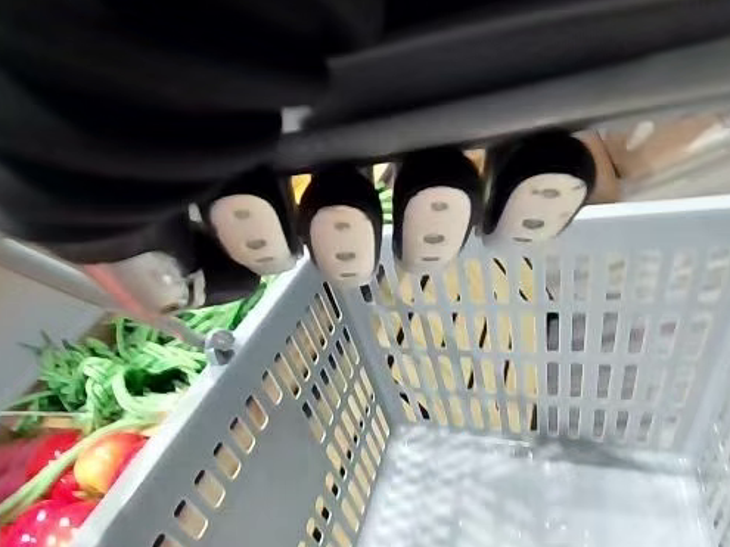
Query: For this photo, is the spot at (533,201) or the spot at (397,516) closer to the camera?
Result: spot at (533,201)
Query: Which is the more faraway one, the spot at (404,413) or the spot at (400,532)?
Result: spot at (404,413)
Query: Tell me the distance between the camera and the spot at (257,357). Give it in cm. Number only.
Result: 24
